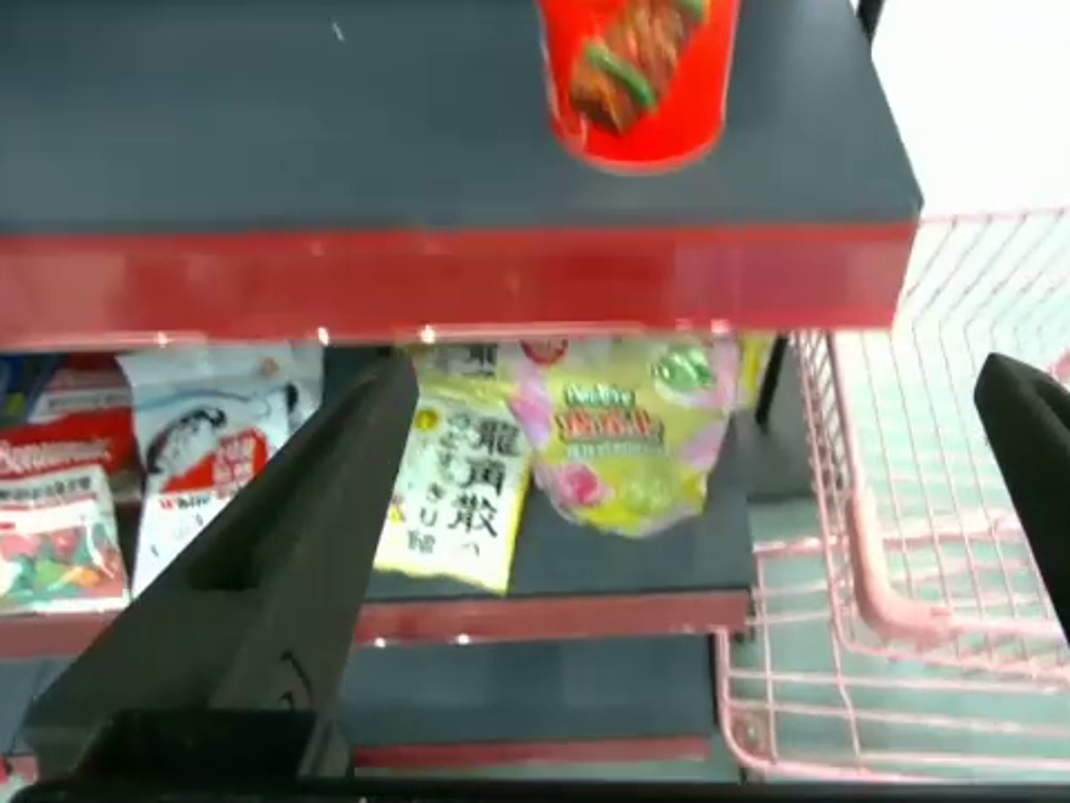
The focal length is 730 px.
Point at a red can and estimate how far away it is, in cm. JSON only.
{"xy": [636, 52], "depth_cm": 21.7}
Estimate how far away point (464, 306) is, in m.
0.253
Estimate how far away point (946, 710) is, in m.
1.033
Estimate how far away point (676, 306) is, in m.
0.262
